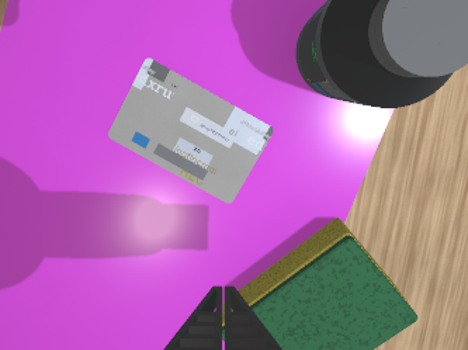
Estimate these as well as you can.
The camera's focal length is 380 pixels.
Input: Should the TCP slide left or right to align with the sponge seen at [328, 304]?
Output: right
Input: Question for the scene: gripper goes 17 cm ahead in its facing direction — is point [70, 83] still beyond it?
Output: no
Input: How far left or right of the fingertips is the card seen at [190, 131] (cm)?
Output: 2 cm left
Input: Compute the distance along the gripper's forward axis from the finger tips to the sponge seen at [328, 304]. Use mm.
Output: approx. 44 mm
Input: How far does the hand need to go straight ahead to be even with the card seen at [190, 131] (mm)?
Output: approx. 79 mm
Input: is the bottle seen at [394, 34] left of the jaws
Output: no
